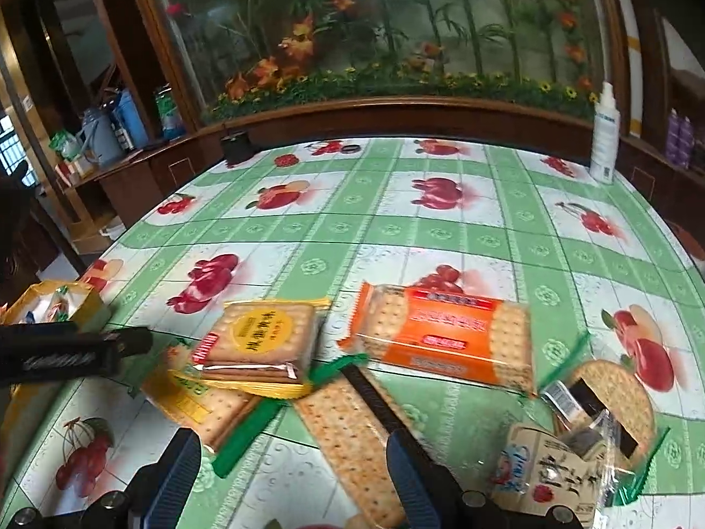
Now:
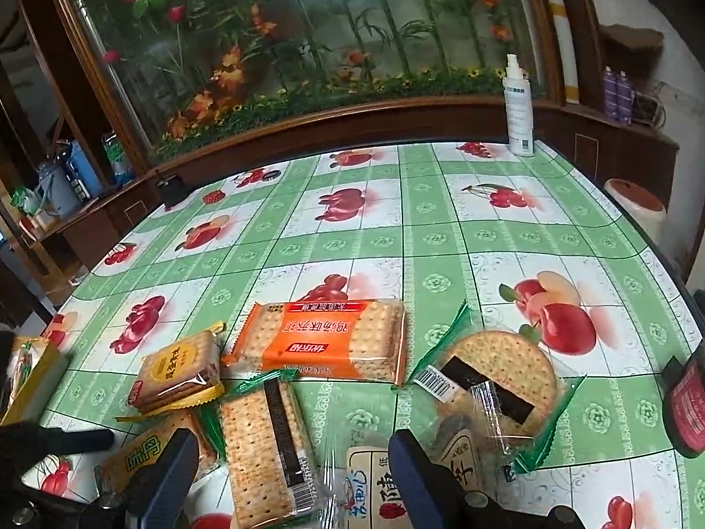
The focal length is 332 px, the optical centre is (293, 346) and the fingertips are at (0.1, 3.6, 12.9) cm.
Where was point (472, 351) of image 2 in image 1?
[594, 377]
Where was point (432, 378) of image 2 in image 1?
[561, 395]
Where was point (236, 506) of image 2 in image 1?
[363, 509]
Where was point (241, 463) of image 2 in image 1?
[358, 460]
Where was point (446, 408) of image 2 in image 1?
[569, 428]
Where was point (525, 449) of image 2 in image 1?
[629, 482]
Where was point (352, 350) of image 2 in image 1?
[493, 352]
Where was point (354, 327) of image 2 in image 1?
[490, 328]
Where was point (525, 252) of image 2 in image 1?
[618, 282]
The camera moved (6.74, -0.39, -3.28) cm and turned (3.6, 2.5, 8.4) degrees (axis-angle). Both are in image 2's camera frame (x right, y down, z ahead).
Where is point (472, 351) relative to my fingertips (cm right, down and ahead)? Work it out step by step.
In image 1: (594, 377)
Lens distortion: too large to triangulate
Estimated depth: about 17.6 cm
Right of the camera: about 10.6 cm
Down from the camera: about 0.3 cm
From the fingertips = (right, down, depth) - fingertips = (10.6, 0.3, 17.6) - (0.1, 3.6, 12.9) = (10.5, -3.3, 4.7) cm
If I closed now, would that point be between the fingertips? no
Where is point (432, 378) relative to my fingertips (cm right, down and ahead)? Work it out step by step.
In image 1: (561, 395)
Lens distortion: too large to triangulate
Estimated depth: about 17.4 cm
Right of the camera: about 7.8 cm
Down from the camera: about 1.8 cm
From the fingertips = (right, down, depth) - fingertips = (7.8, 1.8, 17.4) - (0.1, 3.6, 12.9) = (7.7, -1.8, 4.5) cm
If I closed now, would that point be between the fingertips? no
